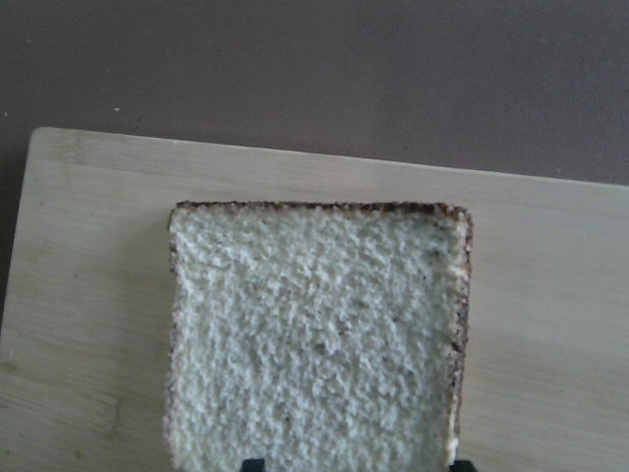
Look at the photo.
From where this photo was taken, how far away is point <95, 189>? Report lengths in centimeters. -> 20.0 centimeters
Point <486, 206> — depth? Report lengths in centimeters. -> 16.0 centimeters
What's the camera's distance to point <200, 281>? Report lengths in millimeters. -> 170 millimeters
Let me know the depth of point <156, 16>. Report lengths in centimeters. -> 21.4 centimeters
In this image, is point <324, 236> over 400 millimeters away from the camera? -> no
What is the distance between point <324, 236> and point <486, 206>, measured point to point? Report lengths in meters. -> 0.058 meters
